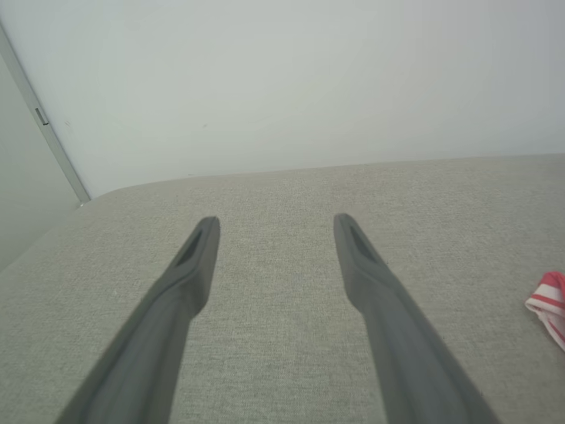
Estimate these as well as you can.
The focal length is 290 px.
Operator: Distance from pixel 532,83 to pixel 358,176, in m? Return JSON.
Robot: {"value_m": 0.429}
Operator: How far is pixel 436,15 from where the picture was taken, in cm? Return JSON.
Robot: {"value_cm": 46.9}
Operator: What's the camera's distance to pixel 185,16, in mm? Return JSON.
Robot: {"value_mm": 508}
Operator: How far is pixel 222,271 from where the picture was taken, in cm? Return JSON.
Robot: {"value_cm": 27.3}
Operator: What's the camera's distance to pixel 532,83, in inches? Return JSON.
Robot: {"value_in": 20.1}
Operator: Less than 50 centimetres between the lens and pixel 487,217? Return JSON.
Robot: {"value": true}
